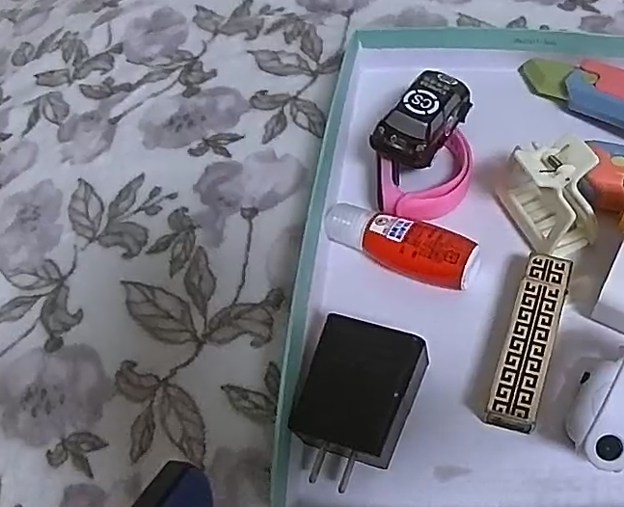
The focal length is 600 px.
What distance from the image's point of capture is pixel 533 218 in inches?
10.58

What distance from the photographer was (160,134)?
1.248ft

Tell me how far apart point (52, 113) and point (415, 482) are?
1.235 ft

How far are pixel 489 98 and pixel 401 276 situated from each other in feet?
0.45

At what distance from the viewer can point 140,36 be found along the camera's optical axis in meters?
0.46

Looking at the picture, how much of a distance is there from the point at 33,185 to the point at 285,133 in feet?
0.60

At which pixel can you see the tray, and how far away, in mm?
(307,288), 270 mm

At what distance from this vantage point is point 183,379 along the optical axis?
27.3 cm

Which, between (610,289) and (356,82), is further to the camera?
(356,82)

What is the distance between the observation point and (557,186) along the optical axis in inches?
9.47

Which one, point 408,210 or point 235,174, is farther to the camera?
point 235,174

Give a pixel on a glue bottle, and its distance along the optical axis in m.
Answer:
(403, 245), 0.264 m

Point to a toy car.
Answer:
(422, 115)

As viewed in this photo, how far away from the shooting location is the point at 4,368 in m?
0.30

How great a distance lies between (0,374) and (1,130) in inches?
8.71

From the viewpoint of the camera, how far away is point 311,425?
8.58 inches

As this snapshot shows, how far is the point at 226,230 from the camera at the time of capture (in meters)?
0.32

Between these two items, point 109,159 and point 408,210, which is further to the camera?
point 109,159

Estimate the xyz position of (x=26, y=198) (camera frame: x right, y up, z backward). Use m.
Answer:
(-0.199, 0.040, -0.376)

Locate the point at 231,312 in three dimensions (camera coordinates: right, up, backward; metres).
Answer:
(-0.040, -0.028, -0.288)
